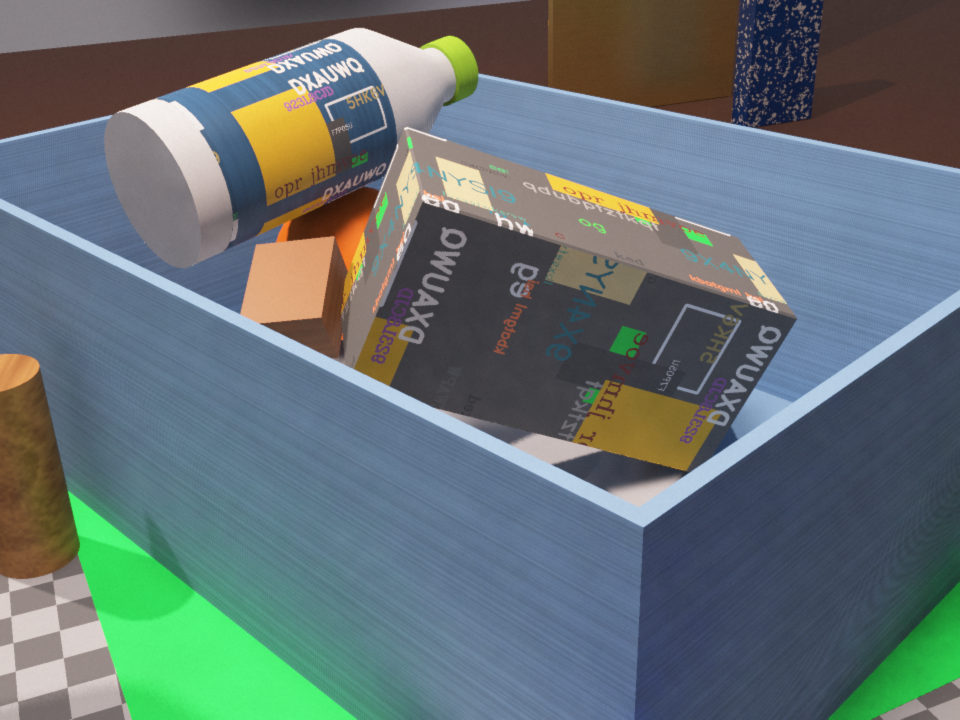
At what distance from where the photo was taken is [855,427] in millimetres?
284

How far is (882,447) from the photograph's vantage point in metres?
0.301

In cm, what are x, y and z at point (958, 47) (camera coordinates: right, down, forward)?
(170.8, -111.5, 402.6)

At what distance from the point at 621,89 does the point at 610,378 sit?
3060 mm

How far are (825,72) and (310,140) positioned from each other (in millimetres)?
3607

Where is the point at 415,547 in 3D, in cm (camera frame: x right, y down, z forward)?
(-1.6, 4.7, 28.5)

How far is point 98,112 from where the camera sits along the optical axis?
351.9 centimetres

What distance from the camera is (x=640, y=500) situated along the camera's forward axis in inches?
16.27

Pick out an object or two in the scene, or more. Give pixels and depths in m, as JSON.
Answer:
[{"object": "block", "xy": [299, 292], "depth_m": 0.402}]

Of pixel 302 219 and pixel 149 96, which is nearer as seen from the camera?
pixel 302 219

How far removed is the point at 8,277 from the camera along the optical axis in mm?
425

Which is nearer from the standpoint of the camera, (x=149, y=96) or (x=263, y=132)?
(x=263, y=132)

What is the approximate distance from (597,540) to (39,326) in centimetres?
26.9

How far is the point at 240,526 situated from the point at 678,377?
158 mm

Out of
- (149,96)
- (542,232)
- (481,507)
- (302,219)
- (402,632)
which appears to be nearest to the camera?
(481,507)

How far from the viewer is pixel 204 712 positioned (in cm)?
34.6

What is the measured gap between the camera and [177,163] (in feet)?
1.372

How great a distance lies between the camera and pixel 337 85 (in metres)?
0.464
